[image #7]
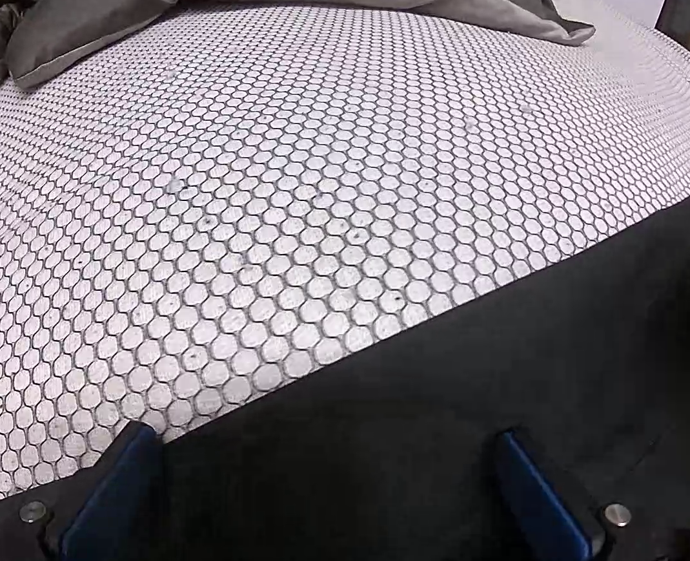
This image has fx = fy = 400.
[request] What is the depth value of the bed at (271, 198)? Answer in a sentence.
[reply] In camera coordinates, the bed at (271, 198) has a depth of 18.8 cm.
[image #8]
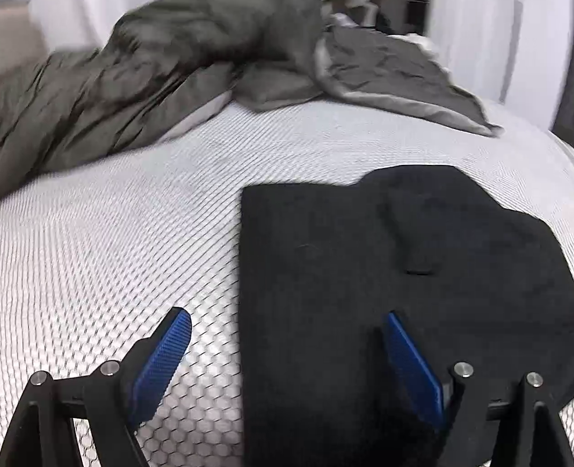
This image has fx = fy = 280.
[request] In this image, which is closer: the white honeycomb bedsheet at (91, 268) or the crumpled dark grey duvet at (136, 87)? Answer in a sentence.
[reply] When the white honeycomb bedsheet at (91, 268) and the crumpled dark grey duvet at (136, 87) are compared by distance to the camera, the closer is the white honeycomb bedsheet.
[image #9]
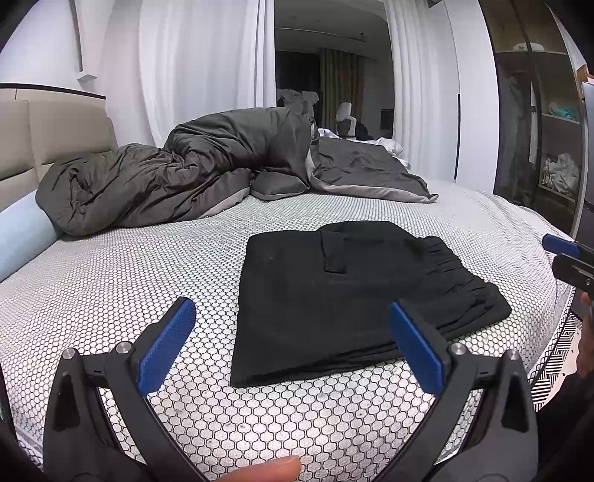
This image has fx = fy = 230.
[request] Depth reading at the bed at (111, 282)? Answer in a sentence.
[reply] The bed at (111, 282) is at a depth of 31.3 cm.
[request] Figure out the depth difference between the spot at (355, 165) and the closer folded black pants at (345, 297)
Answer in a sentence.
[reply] Relative to the folded black pants at (345, 297), the spot at (355, 165) is further back by 75.9 cm.
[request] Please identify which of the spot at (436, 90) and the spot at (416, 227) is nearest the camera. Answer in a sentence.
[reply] Comparing the spot at (436, 90) with the spot at (416, 227), the nearer to the camera is the spot at (416, 227).
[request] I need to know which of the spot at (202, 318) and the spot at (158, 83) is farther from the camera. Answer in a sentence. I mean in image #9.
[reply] Looking at the spot at (202, 318) and the spot at (158, 83), the one further back is the spot at (158, 83).
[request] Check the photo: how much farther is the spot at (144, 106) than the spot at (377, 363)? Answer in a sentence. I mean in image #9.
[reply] The spot at (144, 106) is farther from the camera than the spot at (377, 363) by 129.4 cm.
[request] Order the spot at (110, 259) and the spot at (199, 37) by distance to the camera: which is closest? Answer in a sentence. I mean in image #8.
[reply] Measured from the camera, the closer of the spot at (110, 259) and the spot at (199, 37) is the spot at (110, 259).
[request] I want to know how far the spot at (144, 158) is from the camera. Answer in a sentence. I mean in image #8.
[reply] The distance from the camera to the spot at (144, 158) is 43.3 cm.
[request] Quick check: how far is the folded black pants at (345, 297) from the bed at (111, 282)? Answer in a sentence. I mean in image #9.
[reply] The actual distance between the folded black pants at (345, 297) and the bed at (111, 282) is close to 39.0 cm.
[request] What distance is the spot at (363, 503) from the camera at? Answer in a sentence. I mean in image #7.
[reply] The photo places the spot at (363, 503) at a depth of 11.8 cm.
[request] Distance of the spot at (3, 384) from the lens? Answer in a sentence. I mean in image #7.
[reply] The distance from the camera to the spot at (3, 384) is 12.1 cm.
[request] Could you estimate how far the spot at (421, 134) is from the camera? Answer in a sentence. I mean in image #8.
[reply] The spot at (421, 134) has a depth from the camera of 52.4 cm.
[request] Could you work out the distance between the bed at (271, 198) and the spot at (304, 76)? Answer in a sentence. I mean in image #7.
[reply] In the real scene, the bed at (271, 198) and the spot at (304, 76) are separated by 13.2 cm, point to point.
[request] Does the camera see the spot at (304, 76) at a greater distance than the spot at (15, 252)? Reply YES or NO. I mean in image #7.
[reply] YES
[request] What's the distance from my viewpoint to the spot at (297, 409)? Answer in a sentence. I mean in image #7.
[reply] From where the picture was taken, the spot at (297, 409) is about 13.6 cm away.
